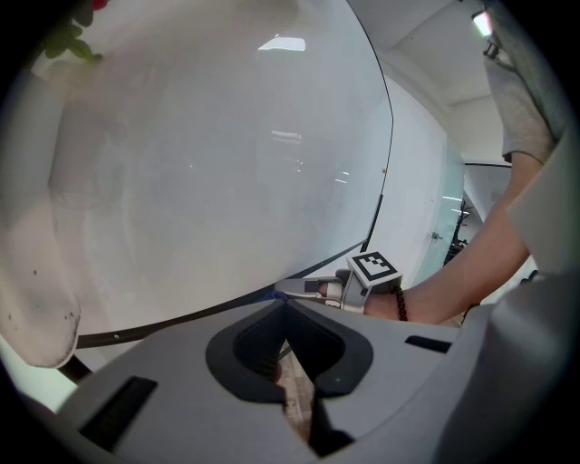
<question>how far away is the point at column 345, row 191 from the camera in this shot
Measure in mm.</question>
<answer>About 348 millimeters.</answer>
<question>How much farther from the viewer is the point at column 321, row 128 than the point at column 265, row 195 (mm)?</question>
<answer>About 32 millimeters.</answer>
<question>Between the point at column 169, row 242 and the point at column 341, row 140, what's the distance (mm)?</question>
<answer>About 346 millimeters.</answer>
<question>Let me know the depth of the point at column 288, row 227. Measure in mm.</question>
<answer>About 221 millimeters.</answer>
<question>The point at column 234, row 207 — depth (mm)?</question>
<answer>About 144 millimeters.</answer>
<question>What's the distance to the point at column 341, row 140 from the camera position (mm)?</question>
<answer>About 257 millimeters.</answer>
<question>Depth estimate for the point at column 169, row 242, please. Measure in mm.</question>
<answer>About 106 millimeters.</answer>
